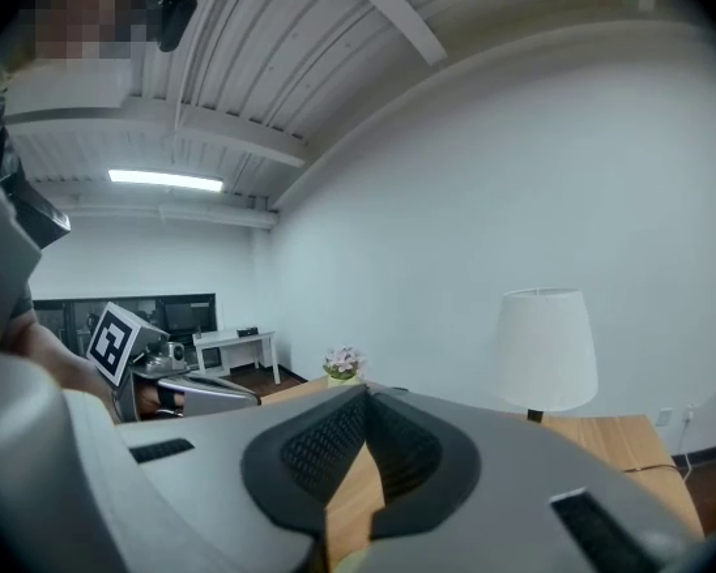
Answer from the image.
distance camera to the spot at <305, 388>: 0.77 m
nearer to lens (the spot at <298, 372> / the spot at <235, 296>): The spot at <298, 372>
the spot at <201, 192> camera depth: 2.53 m
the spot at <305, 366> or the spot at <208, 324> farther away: The spot at <208, 324>
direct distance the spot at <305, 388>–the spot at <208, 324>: 3.25 m
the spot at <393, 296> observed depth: 1.39 m
